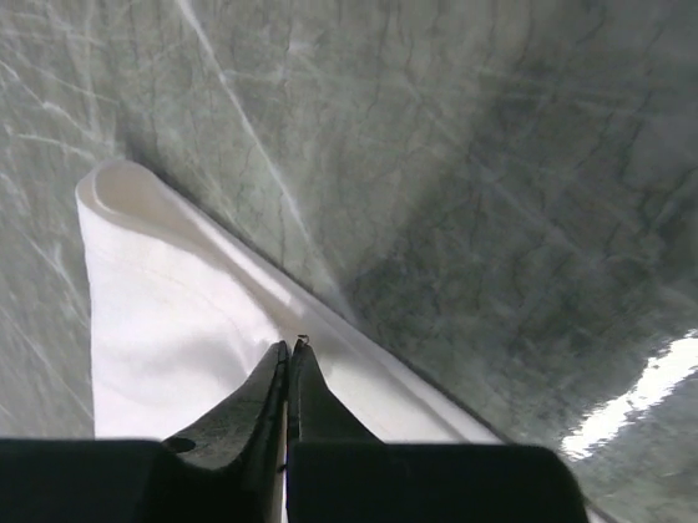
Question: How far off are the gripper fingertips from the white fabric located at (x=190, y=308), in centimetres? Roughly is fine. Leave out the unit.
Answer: 5

